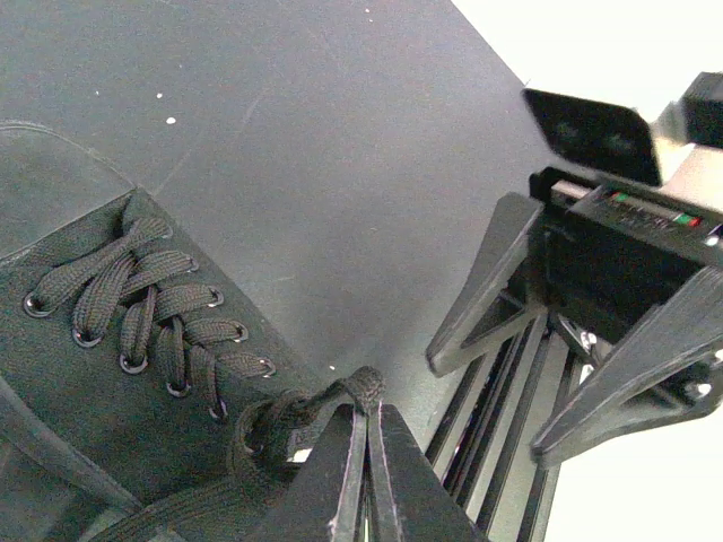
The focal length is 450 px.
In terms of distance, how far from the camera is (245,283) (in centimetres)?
22.6

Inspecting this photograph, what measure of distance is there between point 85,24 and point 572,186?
0.267 metres

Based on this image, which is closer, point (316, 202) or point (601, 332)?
point (601, 332)

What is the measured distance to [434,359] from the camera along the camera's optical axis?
0.561 ft

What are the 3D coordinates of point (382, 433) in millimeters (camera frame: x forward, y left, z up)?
(76, -3, -27)

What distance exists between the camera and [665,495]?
0.352 meters

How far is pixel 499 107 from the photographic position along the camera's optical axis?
51.8 cm

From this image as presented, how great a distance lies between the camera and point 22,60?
0.212 m

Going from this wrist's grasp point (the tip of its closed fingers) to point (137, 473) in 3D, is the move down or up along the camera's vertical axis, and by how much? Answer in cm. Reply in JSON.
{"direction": "down", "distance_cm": 3.0}

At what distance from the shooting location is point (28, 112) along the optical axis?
0.202 meters

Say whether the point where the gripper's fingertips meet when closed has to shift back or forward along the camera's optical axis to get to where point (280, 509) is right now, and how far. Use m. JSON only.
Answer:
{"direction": "back", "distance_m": 0.042}

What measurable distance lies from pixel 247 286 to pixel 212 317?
76 millimetres

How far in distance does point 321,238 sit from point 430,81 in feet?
0.871

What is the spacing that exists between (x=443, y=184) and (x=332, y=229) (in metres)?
0.138

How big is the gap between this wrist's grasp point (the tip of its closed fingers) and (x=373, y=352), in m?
0.158

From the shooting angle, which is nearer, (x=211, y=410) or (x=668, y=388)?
(x=211, y=410)

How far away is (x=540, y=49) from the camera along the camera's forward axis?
1.988 ft

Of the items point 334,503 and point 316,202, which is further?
point 316,202

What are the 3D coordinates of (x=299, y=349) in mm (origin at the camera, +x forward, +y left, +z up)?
(227, 32, -38)

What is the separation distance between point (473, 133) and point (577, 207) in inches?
11.91

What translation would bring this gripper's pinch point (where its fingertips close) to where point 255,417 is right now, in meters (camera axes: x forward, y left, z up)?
(0.029, 0.031, -0.007)

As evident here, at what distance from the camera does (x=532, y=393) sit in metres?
0.314

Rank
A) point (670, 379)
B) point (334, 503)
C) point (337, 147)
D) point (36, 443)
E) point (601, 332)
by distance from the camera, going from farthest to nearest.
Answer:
point (337, 147) → point (601, 332) → point (670, 379) → point (36, 443) → point (334, 503)

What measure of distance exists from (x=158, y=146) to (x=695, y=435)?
1.713 ft

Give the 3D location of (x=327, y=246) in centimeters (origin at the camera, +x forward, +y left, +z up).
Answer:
(27.0, 2.1, 1.7)

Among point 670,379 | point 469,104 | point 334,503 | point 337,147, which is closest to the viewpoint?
point 334,503

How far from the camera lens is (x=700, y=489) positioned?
38.6cm
